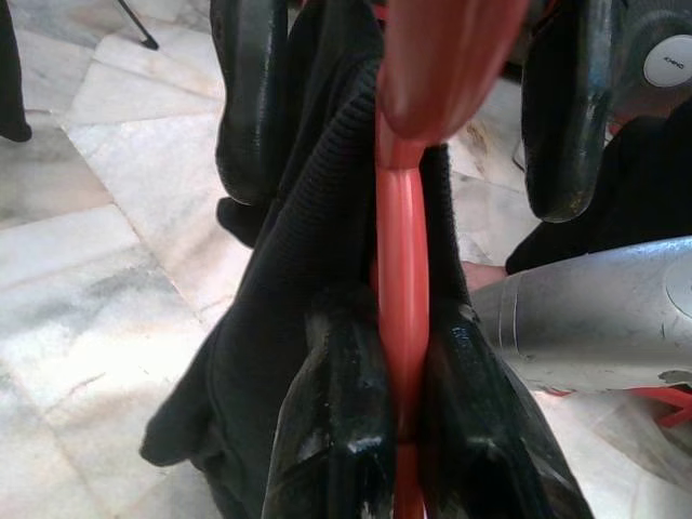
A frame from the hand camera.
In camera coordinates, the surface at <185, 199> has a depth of 94 cm.
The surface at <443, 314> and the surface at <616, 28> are 8 cm apart.
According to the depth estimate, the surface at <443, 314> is 7 cm from the camera.
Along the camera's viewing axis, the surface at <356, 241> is 9 cm out.
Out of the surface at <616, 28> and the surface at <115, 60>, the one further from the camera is the surface at <115, 60>.
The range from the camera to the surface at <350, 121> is 8 cm.
